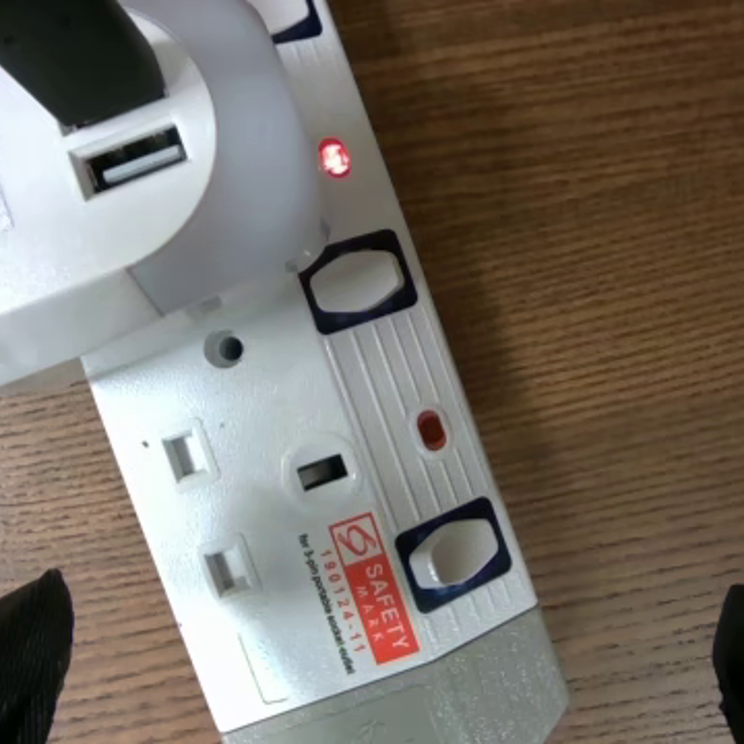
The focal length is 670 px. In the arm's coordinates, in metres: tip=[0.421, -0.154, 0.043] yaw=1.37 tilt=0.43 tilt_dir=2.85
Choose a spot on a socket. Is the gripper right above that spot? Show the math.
Socket: at (319, 455)
Spot straight below the gripper: (388, 561)
Error right in the picture ≈ -0.013 m
Error up in the picture ≈ 0.019 m
Picture right, in the arm's axes = (cos(yaw), sin(yaw)) = (cos(1.37), sin(1.37)) = (0.199, 0.980)
Picture up, in the arm's axes = (-sin(yaw), cos(yaw)) = (-0.980, 0.199)
Move = error right × picture right + error up × picture up = -0.013 × (0.199, 0.980) + 0.019 × (-0.980, 0.199) = (-0.021, -0.009) m
Goal = tip + move = (0.421, -0.154) + (-0.021, -0.009) = (0.400, -0.163) m
Distance to move = √((-0.021)² + (-0.009)²) = 0.023 m
Lined up (within 0.02 m)? 0.023 ≥ 0.02, so no
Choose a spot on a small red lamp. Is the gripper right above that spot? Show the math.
Small red lamp: at (335, 158)
Spot straight below the gripper: (388, 561)
Error right in the picture ≈ -0.011 m
Error up in the picture ≈ 0.072 m
Picture right, in the arm's axes = (cos(yaw), sin(yaw)) = (cos(1.37), sin(1.37)) = (0.199, 0.980)
Picture up, in the arm's axes = (-sin(yaw), cos(yaw)) = (-0.980, 0.199)
Move = error right × picture right + error up × picture up = -0.011 × (0.199, 0.980) + 0.072 × (-0.980, 0.199) = (-0.073, 0.004) m
Goal = tip + move = (0.421, -0.154) + (-0.073, 0.004) = (0.348, -0.150) m
Distance to move = √((-0.073)² + 0.004²) = 0.073 m
Lined up (within 0.02 m)? 0.073 ≥ 0.02, so no
